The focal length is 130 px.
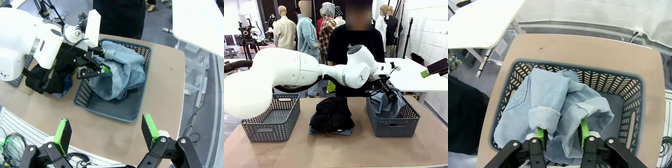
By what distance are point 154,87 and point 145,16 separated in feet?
6.53

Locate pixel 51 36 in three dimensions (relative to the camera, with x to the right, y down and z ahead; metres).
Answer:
(-0.107, -0.090, 0.196)

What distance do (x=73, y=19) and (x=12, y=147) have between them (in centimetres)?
228.1

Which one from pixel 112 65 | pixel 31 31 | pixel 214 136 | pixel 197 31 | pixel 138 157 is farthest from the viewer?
pixel 214 136

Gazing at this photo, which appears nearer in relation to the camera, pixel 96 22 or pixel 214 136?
pixel 96 22

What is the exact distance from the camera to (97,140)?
47.5 centimetres

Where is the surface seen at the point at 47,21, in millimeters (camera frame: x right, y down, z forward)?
(-129, -130, 208)

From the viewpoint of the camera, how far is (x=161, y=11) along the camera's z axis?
2.06 metres

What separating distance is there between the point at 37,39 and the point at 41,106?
17.76 inches

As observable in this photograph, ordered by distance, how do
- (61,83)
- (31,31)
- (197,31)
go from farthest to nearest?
(197,31), (61,83), (31,31)

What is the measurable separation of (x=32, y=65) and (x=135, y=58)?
0.62 metres

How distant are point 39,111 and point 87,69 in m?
0.39

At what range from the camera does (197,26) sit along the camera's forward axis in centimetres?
69.5

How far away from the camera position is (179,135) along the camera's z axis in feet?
4.04

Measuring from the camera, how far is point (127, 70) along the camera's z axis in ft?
1.21

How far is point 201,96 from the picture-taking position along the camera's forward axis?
4.479ft

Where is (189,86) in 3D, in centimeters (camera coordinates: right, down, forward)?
(93.0, -0.7, 133.6)

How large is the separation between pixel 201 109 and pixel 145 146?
1.31 metres

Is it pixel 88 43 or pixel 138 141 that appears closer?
pixel 88 43

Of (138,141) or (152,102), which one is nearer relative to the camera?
(138,141)

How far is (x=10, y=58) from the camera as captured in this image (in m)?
0.17

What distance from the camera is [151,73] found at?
0.56 m

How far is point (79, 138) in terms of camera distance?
0.48m
